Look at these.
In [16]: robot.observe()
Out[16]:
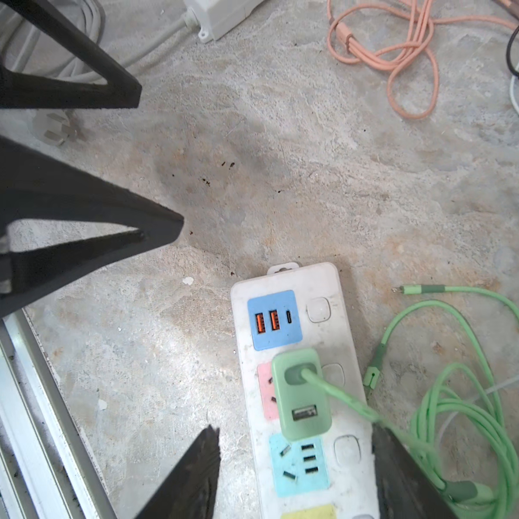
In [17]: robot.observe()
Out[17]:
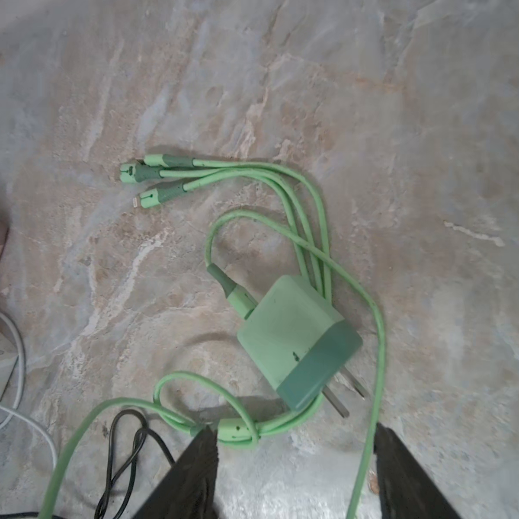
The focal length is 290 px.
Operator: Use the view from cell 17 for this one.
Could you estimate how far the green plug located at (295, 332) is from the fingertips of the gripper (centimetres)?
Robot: Around 4.5 centimetres.
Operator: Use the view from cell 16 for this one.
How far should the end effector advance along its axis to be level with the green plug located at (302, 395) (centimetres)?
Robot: Around 4.5 centimetres.
